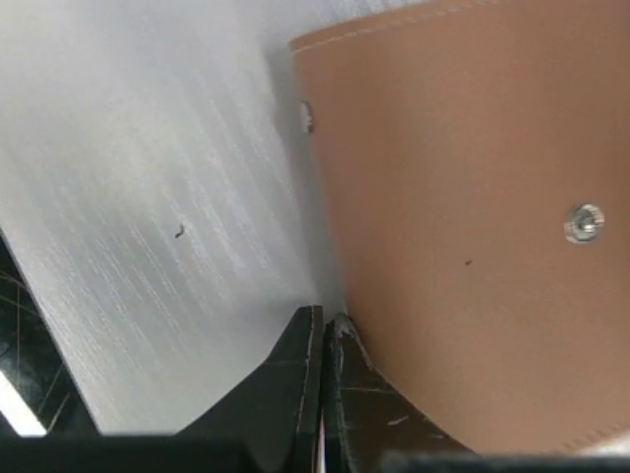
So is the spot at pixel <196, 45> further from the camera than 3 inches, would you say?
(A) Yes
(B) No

(A)

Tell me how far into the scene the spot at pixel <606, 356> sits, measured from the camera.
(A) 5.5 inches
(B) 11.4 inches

(A)

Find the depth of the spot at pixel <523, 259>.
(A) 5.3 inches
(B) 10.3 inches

(A)

